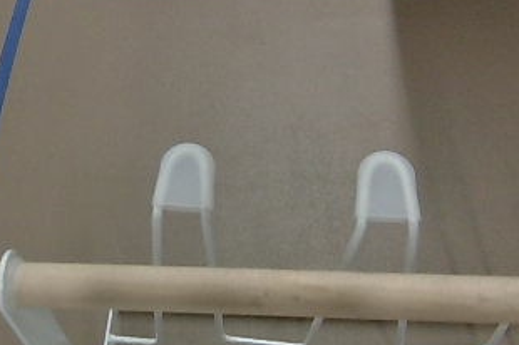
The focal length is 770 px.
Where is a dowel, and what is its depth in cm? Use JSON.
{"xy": [134, 288], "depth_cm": 22.7}
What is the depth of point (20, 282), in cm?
23.0
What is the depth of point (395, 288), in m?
0.22
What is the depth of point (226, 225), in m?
0.43
